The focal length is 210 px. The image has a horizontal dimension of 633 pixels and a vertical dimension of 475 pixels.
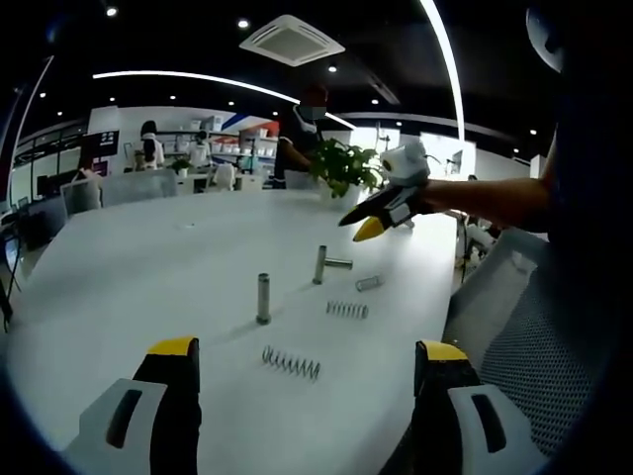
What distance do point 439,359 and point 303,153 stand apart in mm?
1595

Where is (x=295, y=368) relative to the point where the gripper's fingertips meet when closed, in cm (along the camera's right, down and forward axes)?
(-2.0, 4.9, 4.5)

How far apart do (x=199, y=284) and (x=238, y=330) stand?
0.357 feet

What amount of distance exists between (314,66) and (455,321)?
4.254 metres

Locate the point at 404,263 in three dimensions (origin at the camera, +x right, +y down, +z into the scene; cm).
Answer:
(19.3, 4.0, 42.1)

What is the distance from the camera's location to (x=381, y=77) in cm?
281.5

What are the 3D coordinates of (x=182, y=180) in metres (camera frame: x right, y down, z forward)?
(-1.935, -0.948, 2.545)

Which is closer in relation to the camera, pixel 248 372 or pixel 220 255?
pixel 248 372

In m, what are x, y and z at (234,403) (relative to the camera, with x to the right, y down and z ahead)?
(-0.059, 0.119, 0.116)

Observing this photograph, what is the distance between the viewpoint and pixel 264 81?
337.7cm

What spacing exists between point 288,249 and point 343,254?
115mm

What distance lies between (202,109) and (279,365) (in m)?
6.292

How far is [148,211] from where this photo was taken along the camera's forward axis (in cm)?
62.0

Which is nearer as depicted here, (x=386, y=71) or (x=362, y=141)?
(x=386, y=71)

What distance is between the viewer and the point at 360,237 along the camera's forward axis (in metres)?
0.329

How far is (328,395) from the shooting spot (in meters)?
0.137

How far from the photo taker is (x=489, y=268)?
9.93 inches

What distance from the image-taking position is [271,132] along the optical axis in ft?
16.180

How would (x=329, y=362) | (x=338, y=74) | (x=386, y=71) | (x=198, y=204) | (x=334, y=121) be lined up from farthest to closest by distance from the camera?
(x=334, y=121) > (x=338, y=74) > (x=386, y=71) > (x=198, y=204) > (x=329, y=362)

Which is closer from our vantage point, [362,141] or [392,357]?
[392,357]

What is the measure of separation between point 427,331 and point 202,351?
9.94 inches

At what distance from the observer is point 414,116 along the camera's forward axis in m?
3.751

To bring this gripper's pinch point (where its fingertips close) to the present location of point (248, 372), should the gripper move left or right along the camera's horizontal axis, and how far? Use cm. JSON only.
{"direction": "left", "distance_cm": 5.9}

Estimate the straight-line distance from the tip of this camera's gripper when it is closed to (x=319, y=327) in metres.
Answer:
0.109

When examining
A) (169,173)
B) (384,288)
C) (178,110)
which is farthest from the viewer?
(178,110)

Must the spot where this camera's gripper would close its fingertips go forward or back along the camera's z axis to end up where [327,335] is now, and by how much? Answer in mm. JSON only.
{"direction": "forward", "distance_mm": 91}

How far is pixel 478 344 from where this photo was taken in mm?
169
